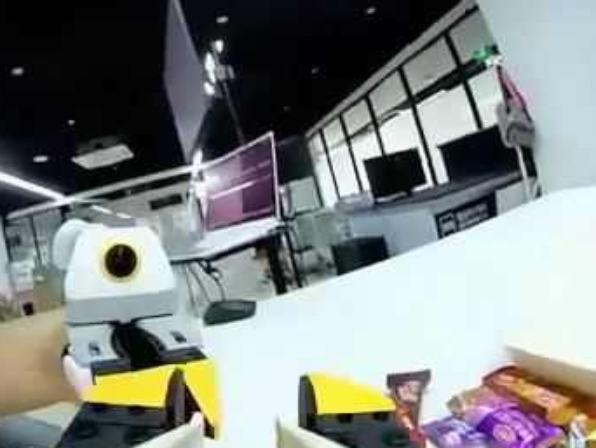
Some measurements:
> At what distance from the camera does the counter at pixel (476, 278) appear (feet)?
1.6
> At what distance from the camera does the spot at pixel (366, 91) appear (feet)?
15.8
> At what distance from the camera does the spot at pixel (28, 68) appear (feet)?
7.3
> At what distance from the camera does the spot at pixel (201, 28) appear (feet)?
8.9
